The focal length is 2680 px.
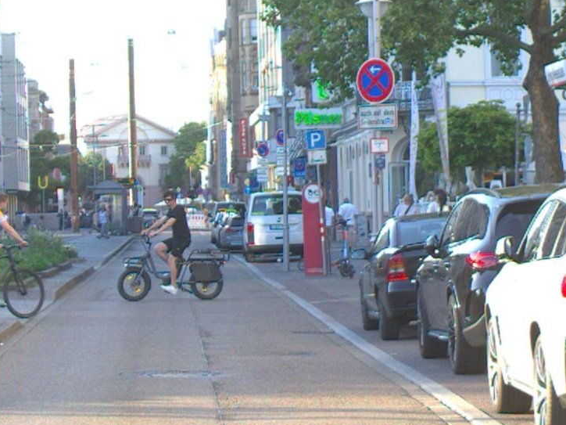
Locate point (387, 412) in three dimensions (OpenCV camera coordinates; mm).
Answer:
(771, 1462, 19750)

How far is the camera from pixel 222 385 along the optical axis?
23084 millimetres

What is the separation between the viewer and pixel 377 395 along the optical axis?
70.8ft

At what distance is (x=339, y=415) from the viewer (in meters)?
19.6

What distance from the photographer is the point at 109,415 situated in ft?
65.1

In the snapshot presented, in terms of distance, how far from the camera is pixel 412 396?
2155 cm

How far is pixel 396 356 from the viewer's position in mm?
27487

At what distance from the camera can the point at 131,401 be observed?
21.3m

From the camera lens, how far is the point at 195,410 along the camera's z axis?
20330mm

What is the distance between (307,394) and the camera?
21778mm
